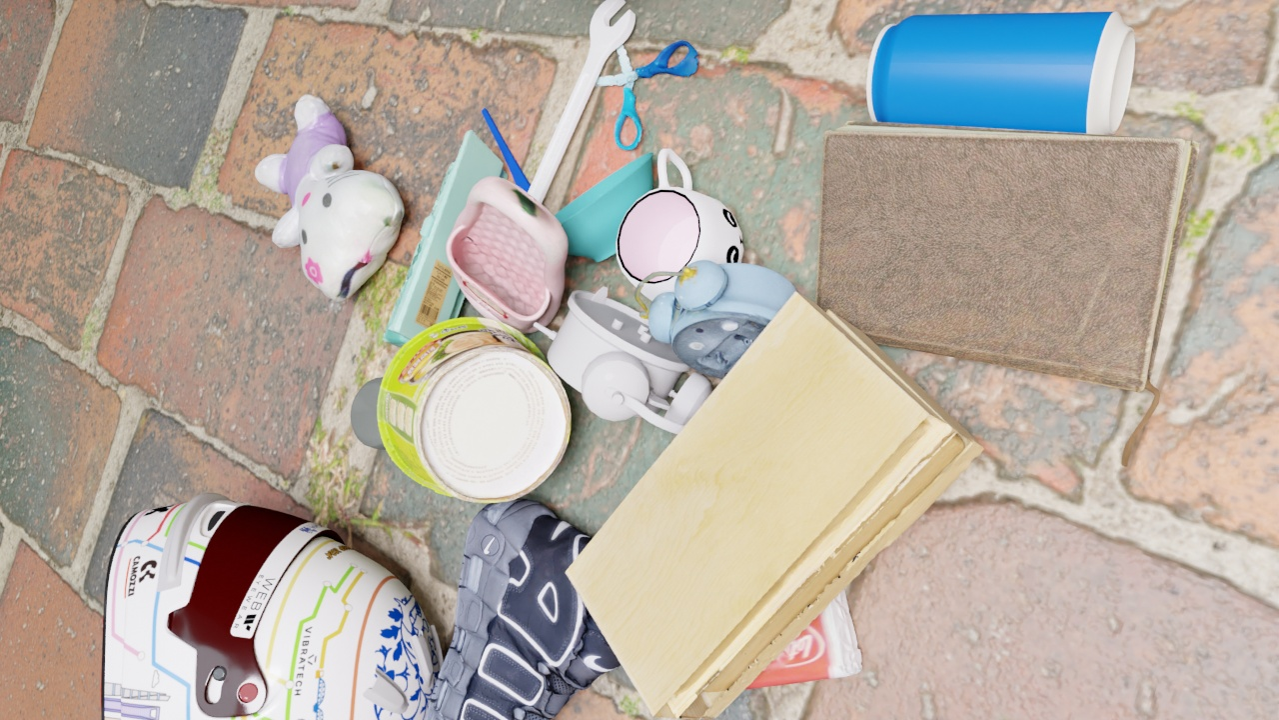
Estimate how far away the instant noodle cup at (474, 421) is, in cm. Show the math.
Edge pixels: (375, 411), (571, 411)
Physical size: about 15.2 cm
Apparent size = 571 - 375 = 196 px
Focal length: about 920 px
Distance from the camera = focal length * physical size / apparent size = 920 * 15.2 / 196 = 71.3 cm
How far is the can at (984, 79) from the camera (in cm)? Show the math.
Edge pixels: (867, 73), (1133, 73)
Physical size: about 16.9 cm
Apparent size = 1133 - 867 = 266 px
Distance from the camera = focal length * physical size / apparent size = 920 * 16.9 / 266 = 58.5 cm
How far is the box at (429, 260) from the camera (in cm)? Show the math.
Edge pixels: (473, 131), (398, 346)
Physical size: about 20.3 cm
Apparent size = sqrt((473 - 398)^2 + (346 - 131)^2) = 228 px
Distance from the camera = focal length * physical size / apparent size = 920 * 20.3 / 228 = 81.9 cm
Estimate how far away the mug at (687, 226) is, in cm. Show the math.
Edge pixels: (655, 170), (742, 262)
Physical size: about 9.6 cm
Apparent size = sqrt((742 - 655)^2 + (262 - 170)^2) = 127 px
Distance from the camera = focal length * physical size / apparent size = 920 * 9.6 / 127 = 69.5 cm
